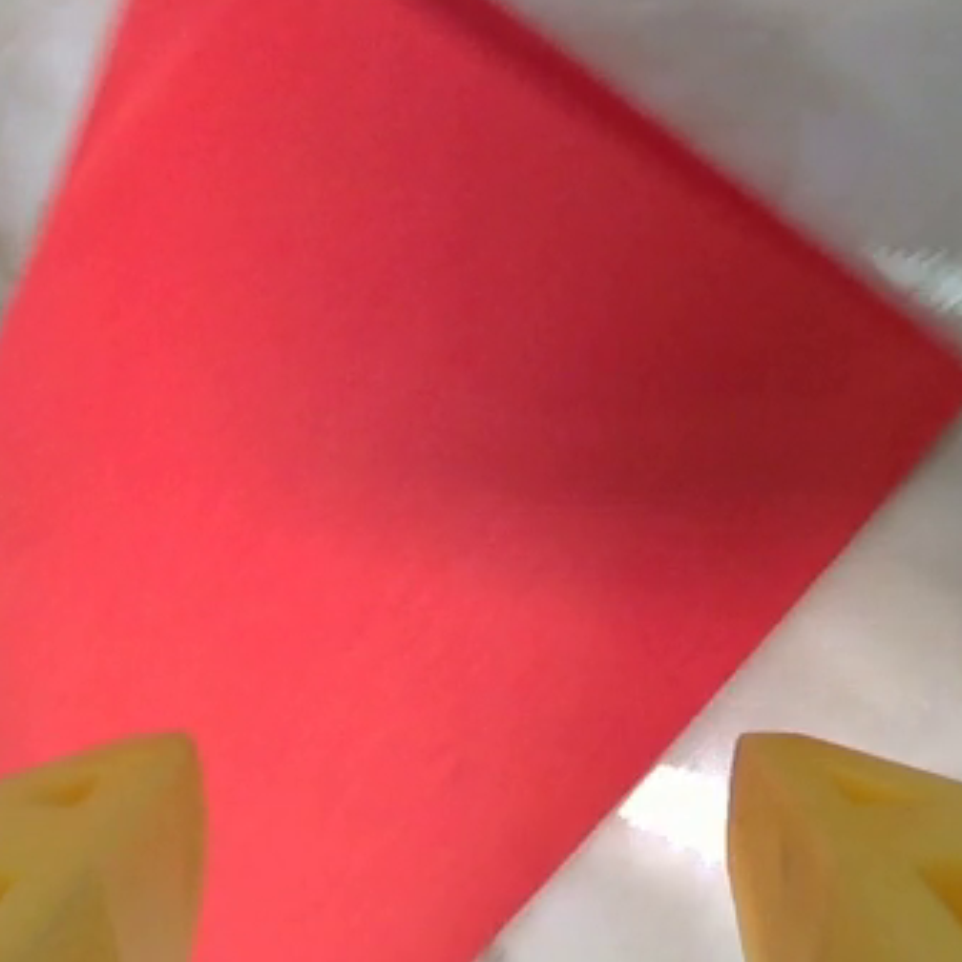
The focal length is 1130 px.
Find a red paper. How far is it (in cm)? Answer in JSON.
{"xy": [413, 433], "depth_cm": 13.6}
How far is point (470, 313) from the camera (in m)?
0.131
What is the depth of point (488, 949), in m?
0.149
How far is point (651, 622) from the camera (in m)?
0.127
